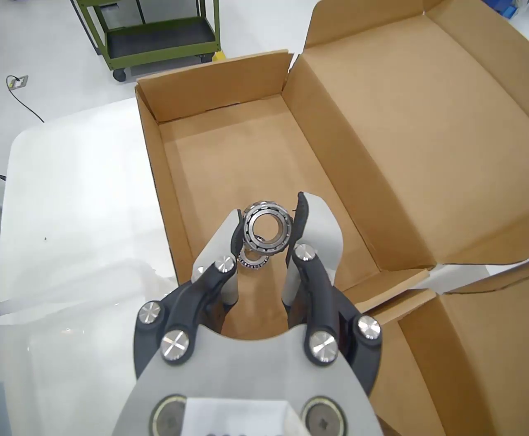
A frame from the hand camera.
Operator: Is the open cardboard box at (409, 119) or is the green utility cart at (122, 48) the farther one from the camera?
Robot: Between the open cardboard box at (409, 119) and the green utility cart at (122, 48), the more distant from the lens is the green utility cart.
